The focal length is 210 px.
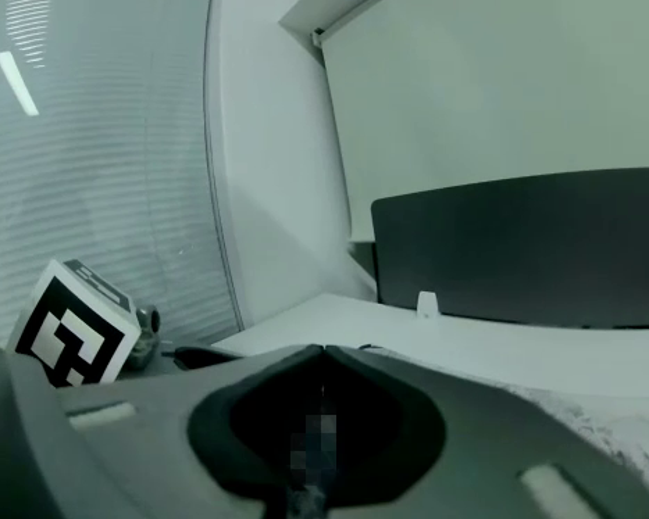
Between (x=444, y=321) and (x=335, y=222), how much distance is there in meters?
0.479

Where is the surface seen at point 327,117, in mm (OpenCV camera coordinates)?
(11, -529, 680)

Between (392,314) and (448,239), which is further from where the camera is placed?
(392,314)

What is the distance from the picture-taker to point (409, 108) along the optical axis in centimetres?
47.4

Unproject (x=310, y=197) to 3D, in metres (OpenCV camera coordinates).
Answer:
(-0.044, -0.196, 0.646)

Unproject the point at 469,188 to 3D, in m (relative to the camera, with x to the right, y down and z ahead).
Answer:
(0.239, -0.114, 0.295)

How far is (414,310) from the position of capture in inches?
17.64

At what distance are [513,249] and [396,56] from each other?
61.0 cm

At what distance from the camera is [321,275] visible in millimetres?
698

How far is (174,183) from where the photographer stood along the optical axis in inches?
15.61

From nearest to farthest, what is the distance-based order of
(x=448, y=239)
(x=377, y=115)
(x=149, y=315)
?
(x=149, y=315) < (x=448, y=239) < (x=377, y=115)

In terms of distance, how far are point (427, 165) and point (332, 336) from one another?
48.3cm

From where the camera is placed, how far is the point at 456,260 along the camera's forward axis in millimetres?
344

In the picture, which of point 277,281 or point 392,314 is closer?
point 392,314

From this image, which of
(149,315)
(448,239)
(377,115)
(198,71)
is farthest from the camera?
(377,115)

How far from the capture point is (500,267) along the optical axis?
0.291 m

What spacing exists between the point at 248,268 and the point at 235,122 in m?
0.388

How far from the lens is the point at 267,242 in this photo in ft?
1.809

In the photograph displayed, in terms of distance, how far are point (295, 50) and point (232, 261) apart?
0.793 m

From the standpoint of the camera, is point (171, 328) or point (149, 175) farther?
point (171, 328)

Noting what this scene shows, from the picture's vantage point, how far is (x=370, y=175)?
2.023ft

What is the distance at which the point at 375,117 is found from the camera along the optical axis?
548mm

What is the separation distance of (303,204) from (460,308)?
498 millimetres
